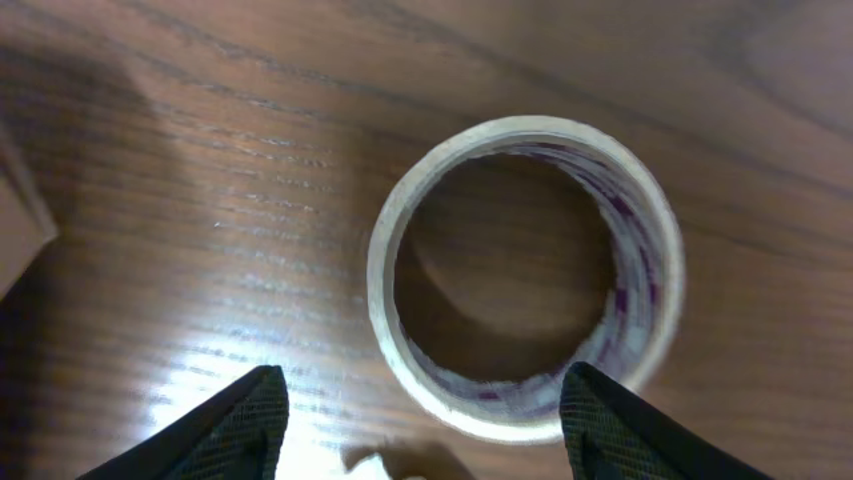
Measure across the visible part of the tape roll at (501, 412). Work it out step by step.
Real span ≈ 9.1 cm
Edges: (389, 363), (660, 188)
Apparent span = √((660 - 389)² + (363 - 188)²) = 323 px
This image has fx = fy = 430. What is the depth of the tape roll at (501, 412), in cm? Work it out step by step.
Depth = focal length · real span / apparent span = 430 · 9.1 / 323 = 12.1 cm
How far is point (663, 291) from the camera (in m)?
0.125
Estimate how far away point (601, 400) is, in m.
0.080
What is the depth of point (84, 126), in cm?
12.4
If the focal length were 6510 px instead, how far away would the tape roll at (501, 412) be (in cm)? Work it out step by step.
Depth = focal length · real span / apparent span = 6510 · 9.1 / 323 = 183.4 cm
